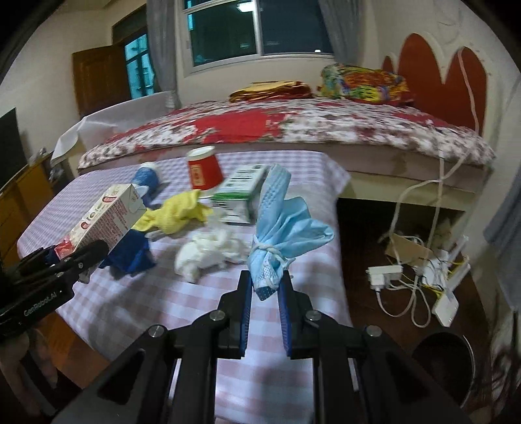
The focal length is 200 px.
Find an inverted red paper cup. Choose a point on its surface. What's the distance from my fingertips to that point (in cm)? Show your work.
Where the fingertips would meet: pixel (264, 280), depth ≈ 12.9 cm
Inverted red paper cup: pixel (204, 171), depth ≈ 32.9 cm
Forward = object depth - fingertip depth = 32.9 - 12.9 = 20.0 cm
Right of the fingertips ≈ -10.3 cm
Down from the fingertips ≈ -12.9 cm
Total distance = √(forward² + right² + down²) = √(20.0² + (-10.3)² + (-12.9)²) = 25.9 cm
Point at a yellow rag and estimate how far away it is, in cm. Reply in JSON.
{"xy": [176, 212], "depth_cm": 26.1}
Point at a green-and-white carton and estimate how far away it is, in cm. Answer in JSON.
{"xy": [241, 192], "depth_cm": 26.2}
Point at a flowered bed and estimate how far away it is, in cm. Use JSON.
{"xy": [293, 127], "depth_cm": 49.9}
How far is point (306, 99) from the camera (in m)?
0.932
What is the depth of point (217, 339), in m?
0.067
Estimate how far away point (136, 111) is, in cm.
116.5
